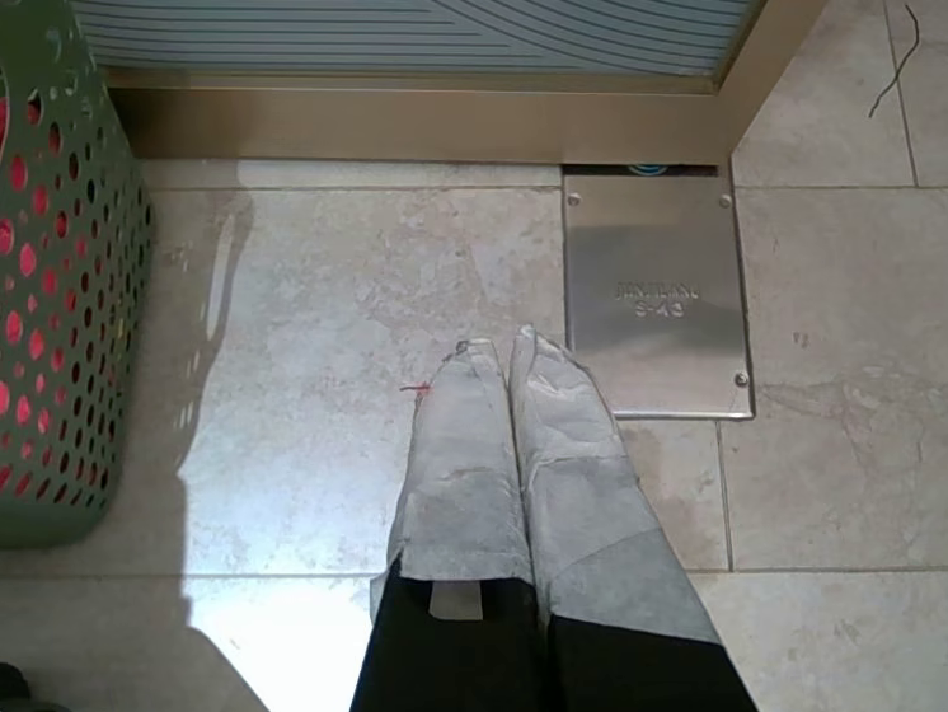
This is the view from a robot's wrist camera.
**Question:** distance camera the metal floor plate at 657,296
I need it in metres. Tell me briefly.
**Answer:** Roughly 0.737 m from the viewpoint.

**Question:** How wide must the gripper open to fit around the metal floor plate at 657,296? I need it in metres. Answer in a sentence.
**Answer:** I'd put it at 0.163 m.

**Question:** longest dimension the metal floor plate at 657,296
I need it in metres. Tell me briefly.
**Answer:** close to 0.233 m

